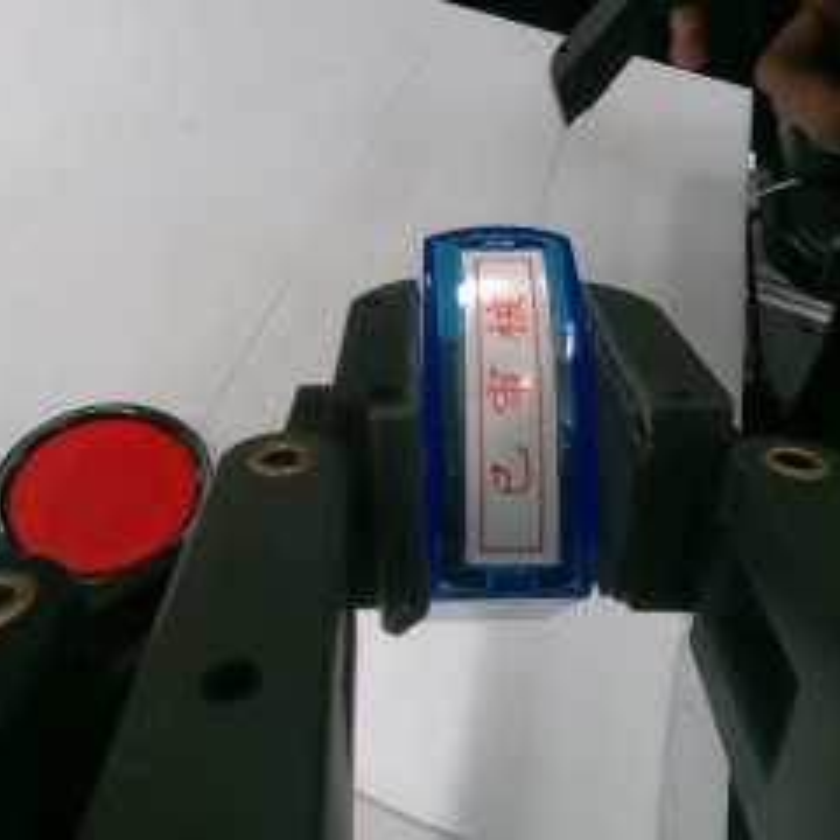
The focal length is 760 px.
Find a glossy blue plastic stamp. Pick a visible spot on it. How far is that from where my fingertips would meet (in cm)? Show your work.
Where the fingertips would meet: at (478, 387), depth: about 10.8 cm
Glossy blue plastic stamp: at (509, 369), depth: about 10.3 cm
Forward = object depth - fingertip depth = 10.3 - 10.8 = -0.5 cm
Right of the fingertips: about 0.4 cm
Down from the fingertips: about -0.2 cm
Straight-line distance = sqrt(forward^2 + right^2 + down^2) = sqrt((-0.5)^2 + 0.4^2 + (-0.2)^2) = 0.7 cm
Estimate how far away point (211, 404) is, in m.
0.278
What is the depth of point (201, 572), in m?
0.064
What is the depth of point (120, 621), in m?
0.074
